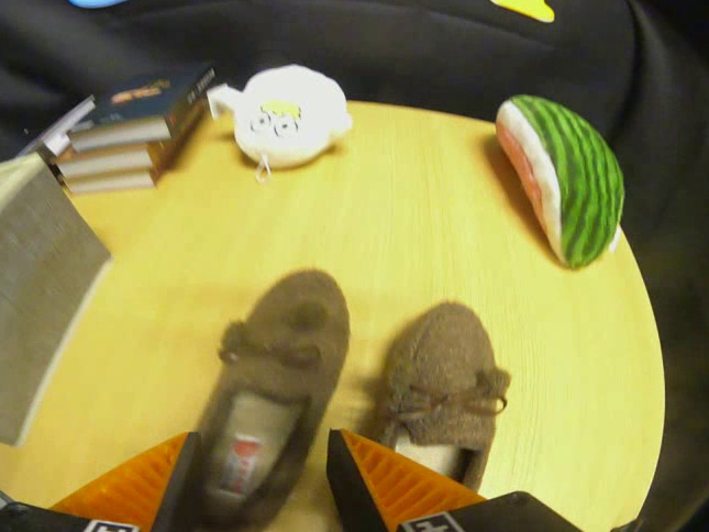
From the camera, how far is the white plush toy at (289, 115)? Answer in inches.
Approximately 16.0 in
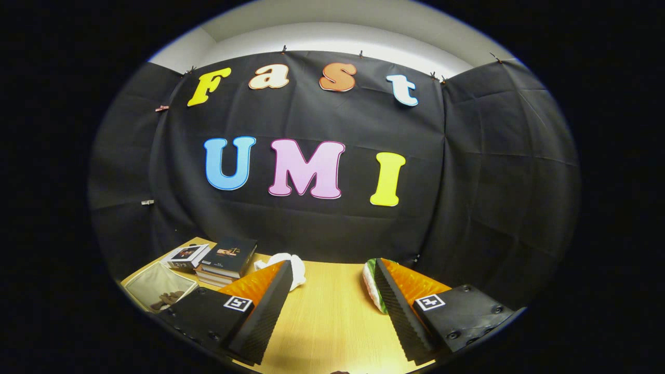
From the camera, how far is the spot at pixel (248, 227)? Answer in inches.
Approximately 33.1 in
